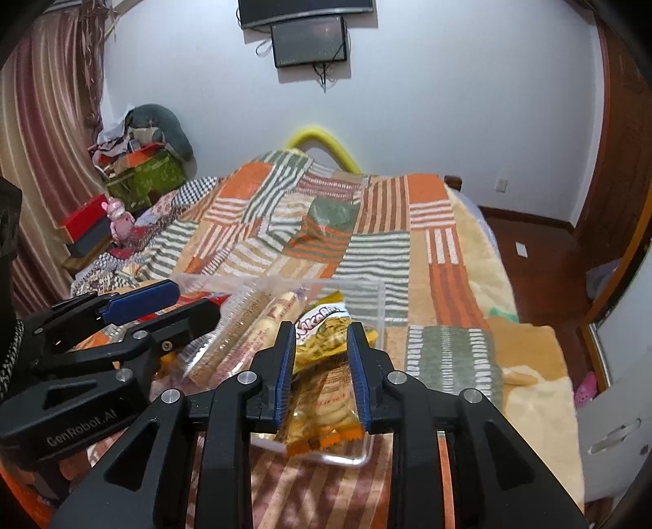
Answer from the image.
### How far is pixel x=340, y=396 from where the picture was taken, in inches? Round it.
5

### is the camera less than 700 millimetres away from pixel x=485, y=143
no

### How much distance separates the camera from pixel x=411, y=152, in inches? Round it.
52

